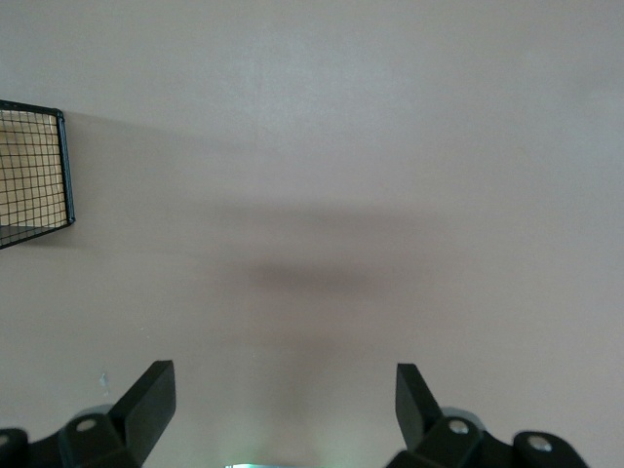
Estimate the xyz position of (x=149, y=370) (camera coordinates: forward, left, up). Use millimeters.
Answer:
(140, 62, -51)

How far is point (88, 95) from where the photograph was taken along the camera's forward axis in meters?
0.497

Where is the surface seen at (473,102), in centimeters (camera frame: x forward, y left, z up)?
(50.7, -21.5, 17.9)

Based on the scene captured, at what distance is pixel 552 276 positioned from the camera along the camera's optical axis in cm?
57.0

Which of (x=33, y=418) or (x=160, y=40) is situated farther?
(x=33, y=418)

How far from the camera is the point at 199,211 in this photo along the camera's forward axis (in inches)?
21.16

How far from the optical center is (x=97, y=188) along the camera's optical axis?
1.732 feet

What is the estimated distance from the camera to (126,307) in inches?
22.57

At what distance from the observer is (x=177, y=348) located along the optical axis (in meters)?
0.591

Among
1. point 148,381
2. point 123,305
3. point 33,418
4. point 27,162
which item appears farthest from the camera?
point 33,418

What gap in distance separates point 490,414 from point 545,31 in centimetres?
58.6

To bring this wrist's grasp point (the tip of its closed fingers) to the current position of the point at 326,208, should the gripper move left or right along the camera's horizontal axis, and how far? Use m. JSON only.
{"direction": "right", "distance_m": 0.027}

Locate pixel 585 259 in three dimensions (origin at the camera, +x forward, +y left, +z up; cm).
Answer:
(56.5, -40.9, -3.7)

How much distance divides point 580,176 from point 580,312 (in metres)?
0.214

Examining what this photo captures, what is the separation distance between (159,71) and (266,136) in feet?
0.531

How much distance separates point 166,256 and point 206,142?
17.7 cm

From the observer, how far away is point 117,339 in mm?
586

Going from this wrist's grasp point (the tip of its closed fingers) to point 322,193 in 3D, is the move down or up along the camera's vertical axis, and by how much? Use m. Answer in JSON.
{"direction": "up", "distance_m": 0.119}

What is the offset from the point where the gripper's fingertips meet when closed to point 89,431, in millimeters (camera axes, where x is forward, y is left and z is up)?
(-61, 51, 6)

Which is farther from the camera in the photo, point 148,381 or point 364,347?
point 364,347

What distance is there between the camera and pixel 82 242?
0.547m

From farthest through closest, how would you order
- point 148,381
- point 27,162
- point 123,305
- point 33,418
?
point 33,418
point 123,305
point 27,162
point 148,381

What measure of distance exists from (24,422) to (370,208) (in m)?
0.665

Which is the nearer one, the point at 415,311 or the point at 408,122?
the point at 408,122

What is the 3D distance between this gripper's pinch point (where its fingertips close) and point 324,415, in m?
0.521

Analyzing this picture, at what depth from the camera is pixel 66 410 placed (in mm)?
616

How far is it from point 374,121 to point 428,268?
22.9 cm
